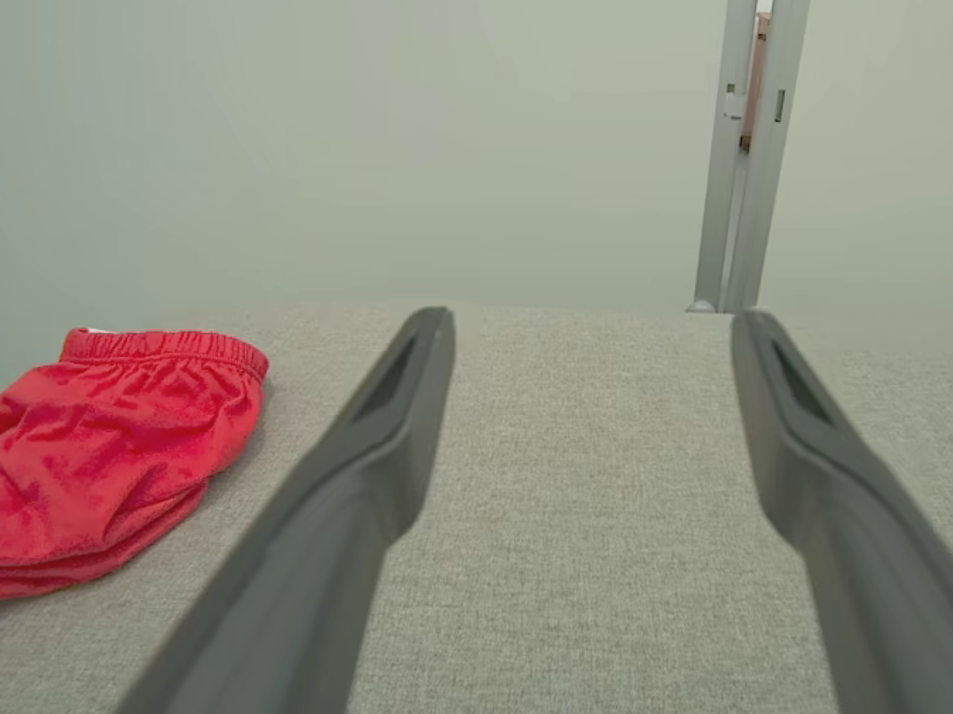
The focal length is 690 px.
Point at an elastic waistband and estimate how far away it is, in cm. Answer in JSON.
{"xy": [95, 347], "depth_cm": 35.9}
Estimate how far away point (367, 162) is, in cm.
79.4
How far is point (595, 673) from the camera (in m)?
0.24
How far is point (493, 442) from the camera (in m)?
0.36
